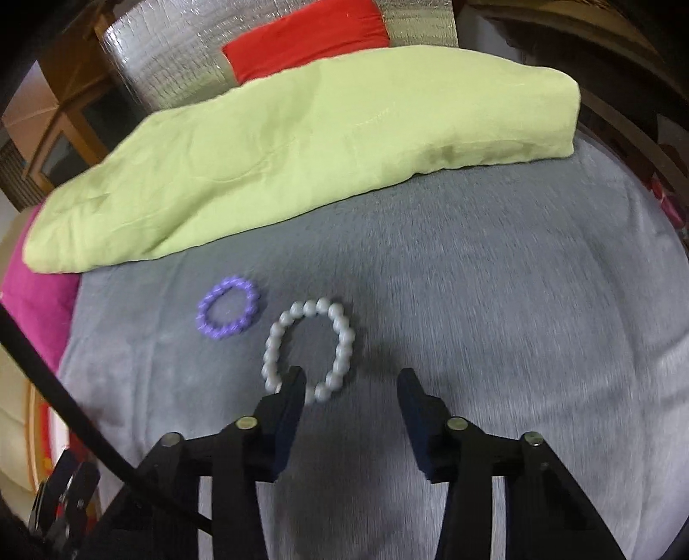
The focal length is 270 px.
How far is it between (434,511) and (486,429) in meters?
0.053

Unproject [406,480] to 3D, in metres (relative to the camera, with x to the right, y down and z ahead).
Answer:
(0.030, 0.094, 0.116)

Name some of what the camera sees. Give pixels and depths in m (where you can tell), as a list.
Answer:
- purple bead bracelet (228, 313)
- grey bedspread (495, 310): 0.148 m
- white bead bracelet (310, 351)

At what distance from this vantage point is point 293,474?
5.12 inches

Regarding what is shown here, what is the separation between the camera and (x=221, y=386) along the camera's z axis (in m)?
0.169

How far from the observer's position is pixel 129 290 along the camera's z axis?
0.265 m

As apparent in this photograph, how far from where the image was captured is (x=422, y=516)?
10.3 cm

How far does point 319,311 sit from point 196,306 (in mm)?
126

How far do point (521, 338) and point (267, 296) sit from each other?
17.9 cm

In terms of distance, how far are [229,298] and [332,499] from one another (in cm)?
16.6

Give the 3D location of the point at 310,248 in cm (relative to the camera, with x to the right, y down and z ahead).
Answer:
(-3.1, -4.4, 20.7)

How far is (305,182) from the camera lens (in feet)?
0.716

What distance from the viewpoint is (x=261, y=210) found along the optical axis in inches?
9.10

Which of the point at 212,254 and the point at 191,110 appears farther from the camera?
the point at 191,110

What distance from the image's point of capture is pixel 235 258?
228mm

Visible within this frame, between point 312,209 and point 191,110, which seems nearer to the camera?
point 312,209

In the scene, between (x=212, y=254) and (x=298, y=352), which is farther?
(x=212, y=254)

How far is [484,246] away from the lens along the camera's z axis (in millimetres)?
171
